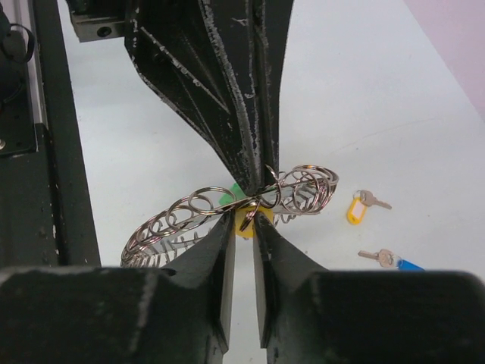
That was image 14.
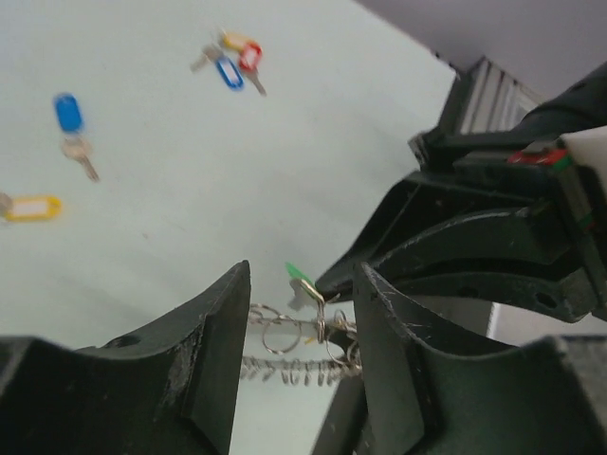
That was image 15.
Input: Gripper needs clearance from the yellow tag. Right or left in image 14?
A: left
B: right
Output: A
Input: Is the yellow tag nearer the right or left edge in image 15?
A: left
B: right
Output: A
